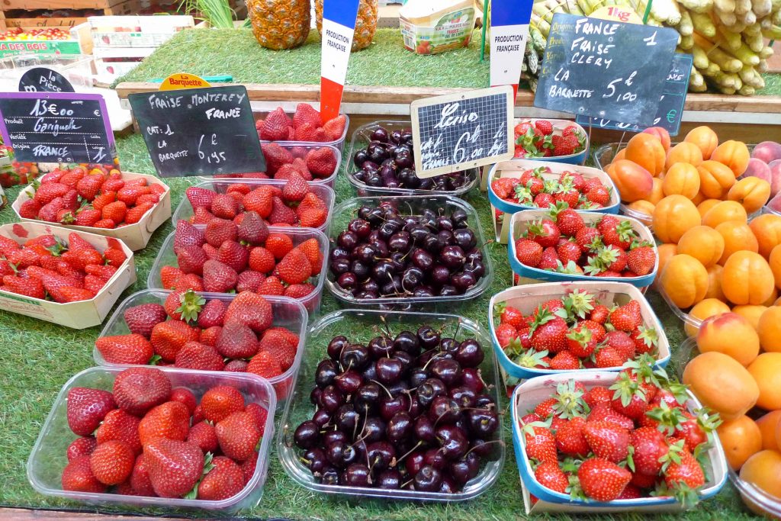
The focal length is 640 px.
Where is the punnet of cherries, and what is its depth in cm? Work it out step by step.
Position in the image: (399, 414)
Edges: (294, 431), (493, 400)
Span in the image = √((493 - 294)² + (431 - 400)²) = 201 px
Actual span ≈ 16.0 cm
Depth = focal length · actual span / span in the image = 640 · 16.0 / 201 = 50.9 cm
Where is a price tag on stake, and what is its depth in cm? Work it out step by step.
Position in the image: (605, 68)
Edges: (542, 68), (669, 68)
Span in the image = 669 - 542 = 127 px
Actual span ≈ 14.4 cm
Depth = focal length · actual span / span in the image = 640 · 14.4 / 127 = 72.6 cm
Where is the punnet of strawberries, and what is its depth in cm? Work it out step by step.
Position in the image: (162, 438)
Edges: (71, 429), (258, 441)
Span in the image = √((258 - 71)² + (441 - 429)²) = 187 px
Actual span ≈ 13.9 cm
Depth = focal length · actual span / span in the image = 640 · 13.9 / 187 = 47.6 cm
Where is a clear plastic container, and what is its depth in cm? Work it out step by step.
Position in the image: (189, 379)
Edges: (32, 451), (273, 426)
Span in the image = √((273 - 32)² + (451 - 426)²) = 242 px
Actual span ≈ 18.5 cm
Depth = focal length · actual span / span in the image = 640 · 18.5 / 242 = 48.9 cm
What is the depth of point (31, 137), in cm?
74.1
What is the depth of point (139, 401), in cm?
48.6
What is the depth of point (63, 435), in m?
0.498
